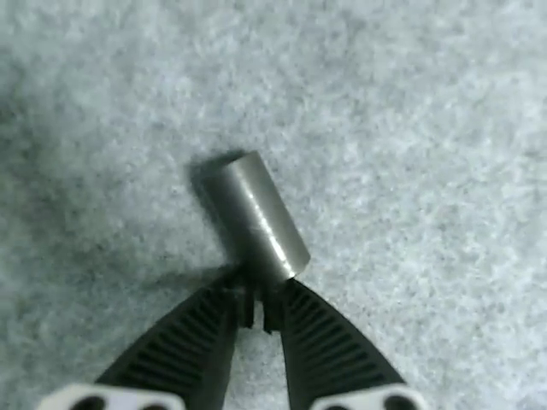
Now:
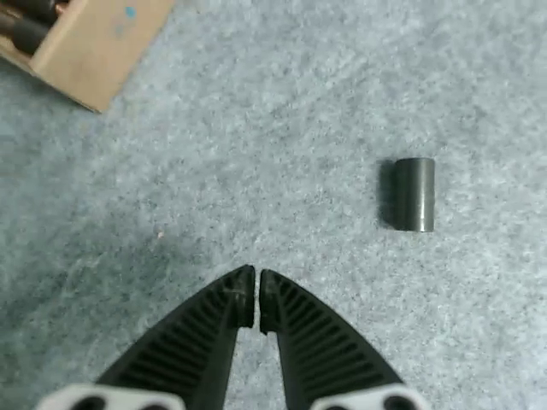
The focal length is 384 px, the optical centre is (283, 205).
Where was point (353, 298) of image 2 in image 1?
hidden
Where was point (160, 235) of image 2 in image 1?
out of view
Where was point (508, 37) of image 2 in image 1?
out of view
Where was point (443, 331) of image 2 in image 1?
hidden
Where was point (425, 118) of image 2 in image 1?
[257, 59]
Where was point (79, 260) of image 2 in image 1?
out of view
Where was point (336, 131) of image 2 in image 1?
[111, 121]
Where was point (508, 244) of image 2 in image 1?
[437, 241]
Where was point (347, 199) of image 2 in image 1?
[166, 229]
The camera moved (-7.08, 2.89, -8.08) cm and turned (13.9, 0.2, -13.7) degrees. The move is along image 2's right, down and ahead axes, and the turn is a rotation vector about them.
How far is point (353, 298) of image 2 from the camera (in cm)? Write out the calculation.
Match in image 1: hidden, so can't triangulate
Depth ≈ 19.0 cm
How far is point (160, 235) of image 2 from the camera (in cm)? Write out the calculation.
Match in image 1: out of view, so can't triangulate
Depth ≈ 19.5 cm
